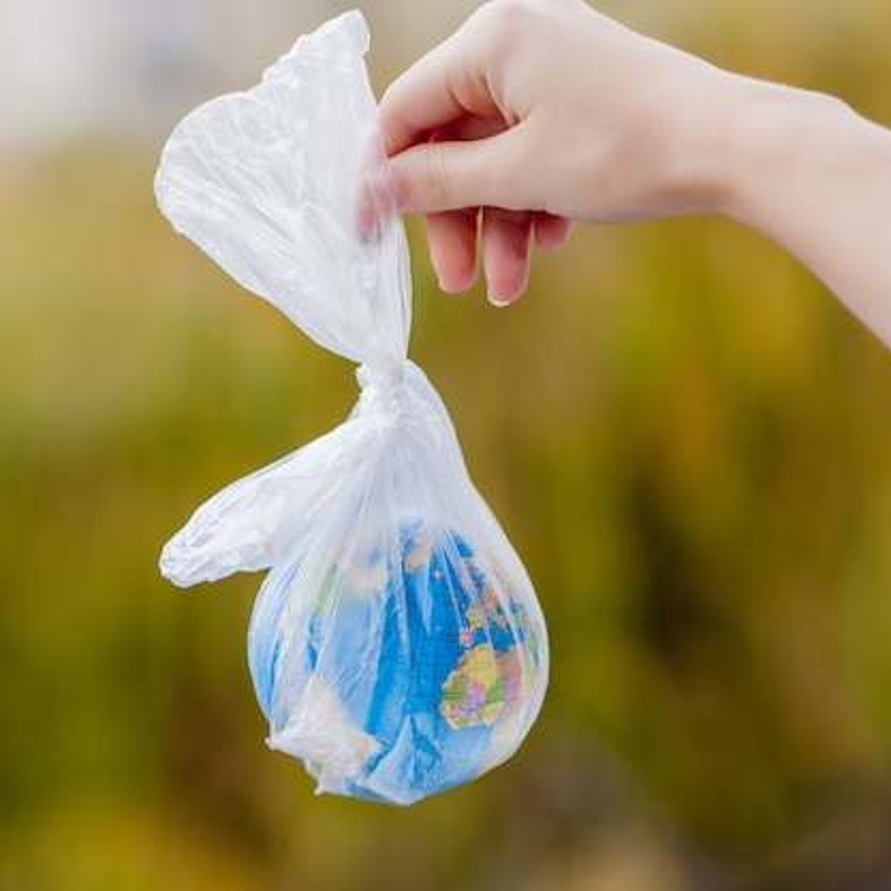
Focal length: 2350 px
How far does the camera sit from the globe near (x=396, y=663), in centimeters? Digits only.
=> 87.6
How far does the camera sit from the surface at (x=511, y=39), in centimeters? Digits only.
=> 87.2
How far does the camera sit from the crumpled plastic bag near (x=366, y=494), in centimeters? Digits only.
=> 91.1
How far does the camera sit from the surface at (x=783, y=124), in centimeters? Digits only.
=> 80.4
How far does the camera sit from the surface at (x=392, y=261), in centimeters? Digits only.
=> 92.4
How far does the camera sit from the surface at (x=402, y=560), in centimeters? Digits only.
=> 89.7
